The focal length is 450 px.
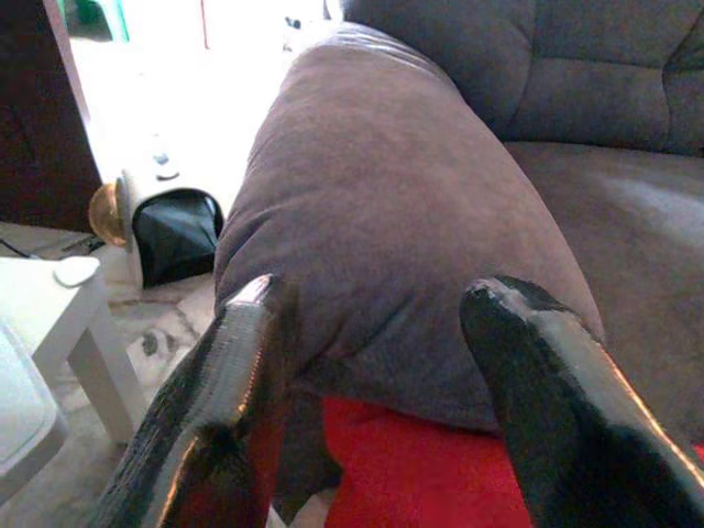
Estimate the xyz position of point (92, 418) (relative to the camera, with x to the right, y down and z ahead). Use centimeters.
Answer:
(-44.4, 26.5, 73.1)

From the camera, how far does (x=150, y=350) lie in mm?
837

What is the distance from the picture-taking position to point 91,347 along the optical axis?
54.1 cm

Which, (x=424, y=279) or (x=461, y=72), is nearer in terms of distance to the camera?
(x=424, y=279)

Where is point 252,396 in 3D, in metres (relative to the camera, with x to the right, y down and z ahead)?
(-0.015, 0.019, 0.062)

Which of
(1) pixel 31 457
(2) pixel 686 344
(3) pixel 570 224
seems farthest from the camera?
(3) pixel 570 224

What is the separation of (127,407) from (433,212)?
0.604m

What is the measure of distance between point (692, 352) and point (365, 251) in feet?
1.088

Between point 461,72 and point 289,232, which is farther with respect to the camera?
point 461,72

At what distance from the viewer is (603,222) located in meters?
0.490

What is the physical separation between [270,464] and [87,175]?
1101 mm

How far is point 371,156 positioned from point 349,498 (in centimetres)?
20.7

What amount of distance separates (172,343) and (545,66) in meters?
0.810

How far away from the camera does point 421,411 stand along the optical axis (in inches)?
9.43

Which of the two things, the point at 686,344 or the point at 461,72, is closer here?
the point at 686,344

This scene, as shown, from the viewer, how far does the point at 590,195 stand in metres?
0.538

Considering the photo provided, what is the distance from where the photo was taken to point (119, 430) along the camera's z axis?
0.681 m

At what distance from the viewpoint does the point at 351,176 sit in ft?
0.842

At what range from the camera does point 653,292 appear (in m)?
0.411

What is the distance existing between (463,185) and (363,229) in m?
0.083

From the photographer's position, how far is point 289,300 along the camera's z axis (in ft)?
0.296

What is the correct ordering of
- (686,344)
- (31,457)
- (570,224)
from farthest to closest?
(570,224) → (686,344) → (31,457)

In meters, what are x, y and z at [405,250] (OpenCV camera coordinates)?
(0.025, -0.006, 0.223)
